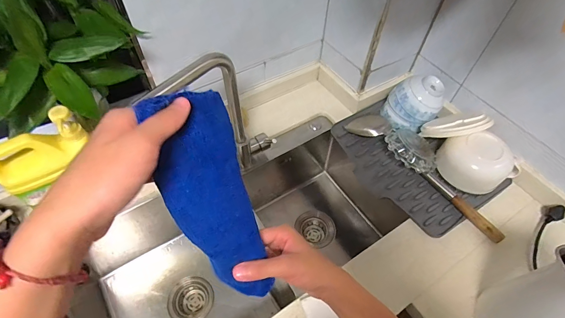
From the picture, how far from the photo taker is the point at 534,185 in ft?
2.319

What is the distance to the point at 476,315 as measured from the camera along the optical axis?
0.578 m

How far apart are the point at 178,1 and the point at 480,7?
0.587 meters

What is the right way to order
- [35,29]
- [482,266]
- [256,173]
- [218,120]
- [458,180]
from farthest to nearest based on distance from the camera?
[256,173]
[458,180]
[482,266]
[35,29]
[218,120]

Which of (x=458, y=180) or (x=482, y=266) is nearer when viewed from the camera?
(x=482, y=266)

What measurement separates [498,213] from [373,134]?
0.314 meters

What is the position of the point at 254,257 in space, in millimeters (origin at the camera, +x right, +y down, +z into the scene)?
(-30, 105, 339)

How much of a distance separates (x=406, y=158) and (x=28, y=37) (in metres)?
0.701

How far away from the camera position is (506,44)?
620mm

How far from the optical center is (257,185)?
1230 mm

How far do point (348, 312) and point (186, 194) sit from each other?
0.724ft

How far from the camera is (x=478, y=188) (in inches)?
27.34

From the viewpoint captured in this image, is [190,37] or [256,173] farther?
[256,173]

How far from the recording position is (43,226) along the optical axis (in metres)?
0.183

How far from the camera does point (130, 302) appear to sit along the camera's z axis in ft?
2.491

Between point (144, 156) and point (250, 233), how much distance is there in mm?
162

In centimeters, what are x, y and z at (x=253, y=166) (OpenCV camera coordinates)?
(-7.1, 1.8, 78.7)

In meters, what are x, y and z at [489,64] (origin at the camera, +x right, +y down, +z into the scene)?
(0.437, -0.201, 0.675)

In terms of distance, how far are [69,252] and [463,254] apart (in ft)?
2.264

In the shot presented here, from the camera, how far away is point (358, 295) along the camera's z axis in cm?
34.9

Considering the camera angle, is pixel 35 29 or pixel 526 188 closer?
pixel 35 29

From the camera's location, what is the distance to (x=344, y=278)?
0.354 metres

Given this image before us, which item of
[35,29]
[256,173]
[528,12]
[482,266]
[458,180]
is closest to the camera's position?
[35,29]
